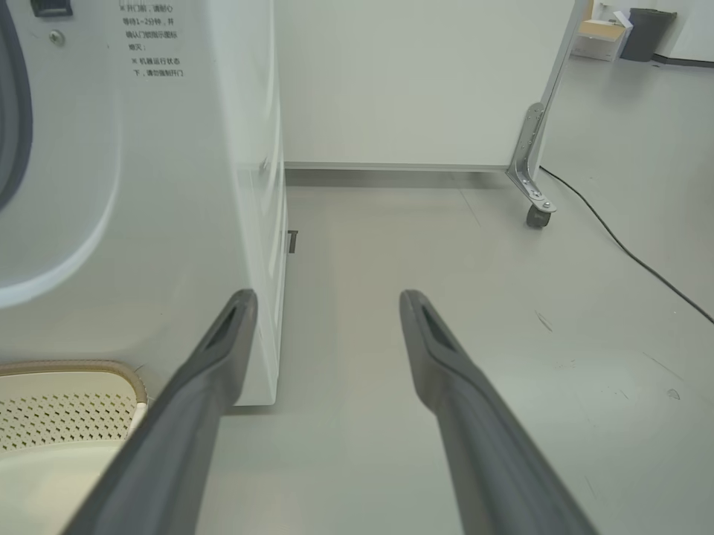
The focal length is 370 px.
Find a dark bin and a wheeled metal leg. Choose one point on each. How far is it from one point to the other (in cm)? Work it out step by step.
Dark bin: pixel (652, 21), depth ≈ 212.7 cm
Wheeled metal leg: pixel (520, 168), depth ≈ 86.1 cm
Offset in the image plane ≈ 204.9 cm
Depth offset = 212.7 − 86.1 = 126.6 cm
Distance = √(offset in the image plane² + depth offset²) = √(204.9² + 126.6²) = 240.9 cm
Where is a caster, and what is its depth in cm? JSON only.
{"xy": [537, 218], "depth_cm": 77.3}
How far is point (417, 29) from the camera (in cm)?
67.8
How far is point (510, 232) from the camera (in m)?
0.765
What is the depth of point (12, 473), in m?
0.398
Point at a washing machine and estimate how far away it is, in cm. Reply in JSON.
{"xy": [74, 255], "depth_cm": 29.2}
